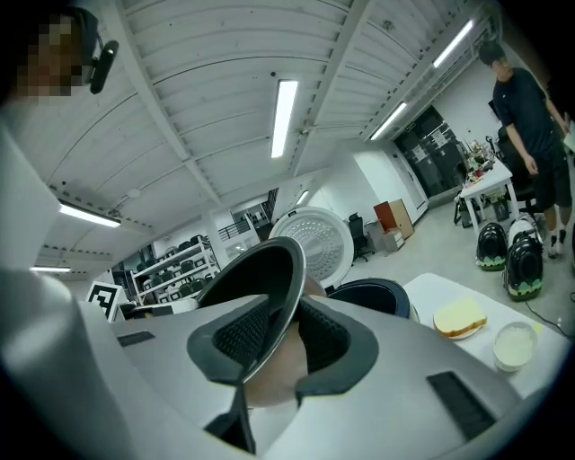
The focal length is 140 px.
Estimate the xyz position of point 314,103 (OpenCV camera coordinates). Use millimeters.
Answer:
(435, -1907, 1635)

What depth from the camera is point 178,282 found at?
256.8 cm

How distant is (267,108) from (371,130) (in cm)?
277.1

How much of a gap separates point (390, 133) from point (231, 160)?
448.1 centimetres

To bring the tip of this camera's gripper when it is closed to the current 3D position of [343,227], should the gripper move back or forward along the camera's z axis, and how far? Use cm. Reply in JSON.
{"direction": "forward", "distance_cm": 29.5}

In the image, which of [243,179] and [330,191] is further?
[330,191]

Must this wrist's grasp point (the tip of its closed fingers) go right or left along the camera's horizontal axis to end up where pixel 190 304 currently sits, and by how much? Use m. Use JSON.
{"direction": "left", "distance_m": 0.138}

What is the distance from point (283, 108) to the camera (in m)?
1.201

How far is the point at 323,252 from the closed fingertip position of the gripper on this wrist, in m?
0.331

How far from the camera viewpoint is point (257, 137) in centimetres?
187.7

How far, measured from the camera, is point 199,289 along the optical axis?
226.6 cm

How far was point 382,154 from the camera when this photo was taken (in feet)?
10.145

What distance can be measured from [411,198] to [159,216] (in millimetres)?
6380

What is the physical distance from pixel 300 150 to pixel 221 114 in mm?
1715

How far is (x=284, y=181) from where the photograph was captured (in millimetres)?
3427

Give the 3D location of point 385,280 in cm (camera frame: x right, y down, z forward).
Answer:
(23.7, 12.6, 26.6)

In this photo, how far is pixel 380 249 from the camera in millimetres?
2666

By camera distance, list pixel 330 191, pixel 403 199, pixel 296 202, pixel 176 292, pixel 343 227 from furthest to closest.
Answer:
pixel 296 202 → pixel 330 191 → pixel 403 199 → pixel 176 292 → pixel 343 227

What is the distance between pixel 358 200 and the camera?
3254mm

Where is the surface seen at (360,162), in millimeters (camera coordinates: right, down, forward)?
(1815, -1585, 2857)

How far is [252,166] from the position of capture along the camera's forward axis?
2643 mm

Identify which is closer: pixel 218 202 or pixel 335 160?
pixel 218 202

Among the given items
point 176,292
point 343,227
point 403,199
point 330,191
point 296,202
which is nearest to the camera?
point 343,227

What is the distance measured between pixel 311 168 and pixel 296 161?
3.191 feet

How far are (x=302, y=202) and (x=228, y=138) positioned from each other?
3.867 meters

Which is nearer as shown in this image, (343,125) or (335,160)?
(343,125)

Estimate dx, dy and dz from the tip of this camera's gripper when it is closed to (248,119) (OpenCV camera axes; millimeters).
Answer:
(-510, -1545, 1448)
